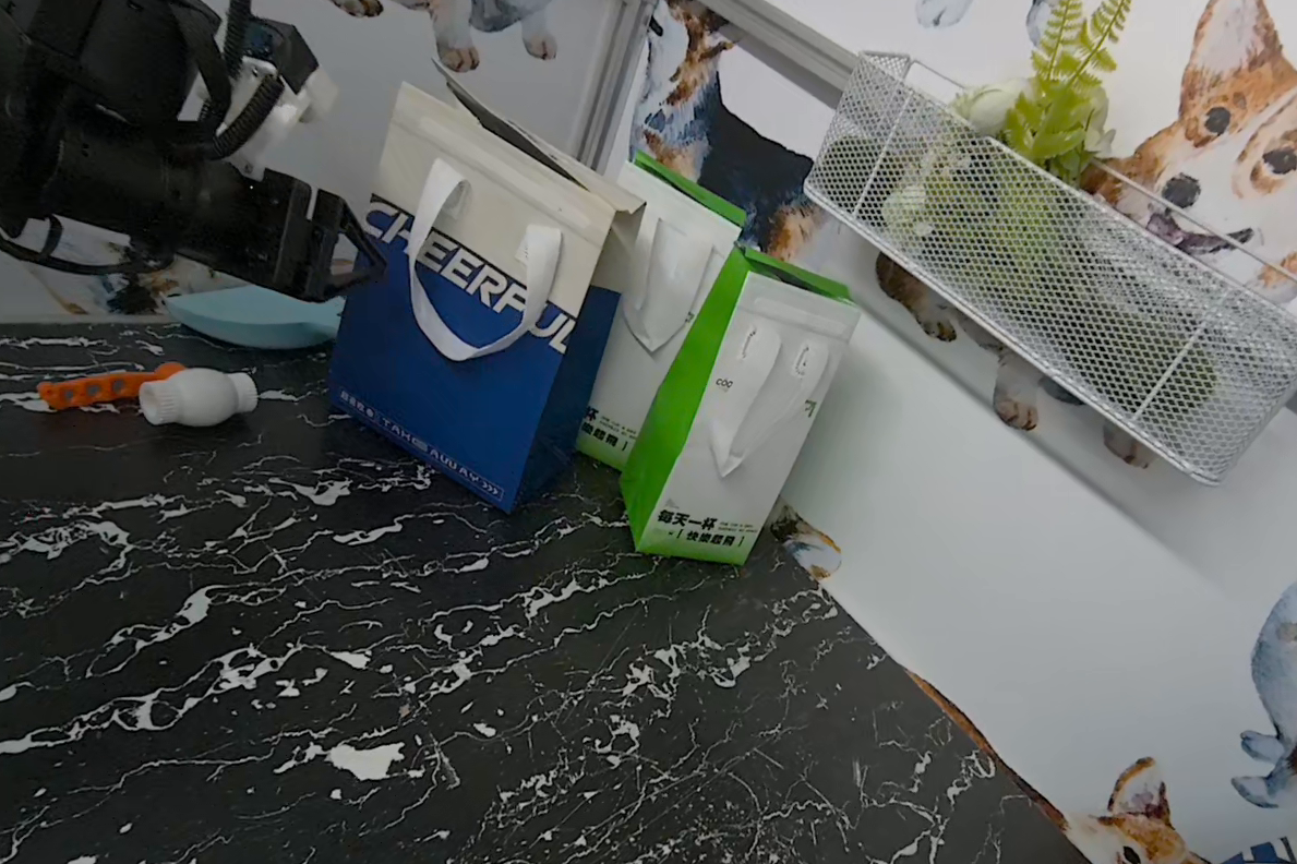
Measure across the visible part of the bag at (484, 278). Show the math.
Physical size: about 26.6 cm
Edge pixels: (431, 462), (526, 134)
Size in the image = sqrt((526 - 431)^2 + (462 - 134)^2) = 341 px
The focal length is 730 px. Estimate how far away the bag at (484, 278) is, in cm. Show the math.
Depth = focal length * physical size / size in the image = 730 * 26.6 / 341 = 56.9 cm
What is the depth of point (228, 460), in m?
0.562
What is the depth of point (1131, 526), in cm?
62.8
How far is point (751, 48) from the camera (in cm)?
78.5
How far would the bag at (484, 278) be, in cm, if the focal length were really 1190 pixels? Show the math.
Depth = focal length * physical size / size in the image = 1190 * 26.6 / 341 = 92.8 cm
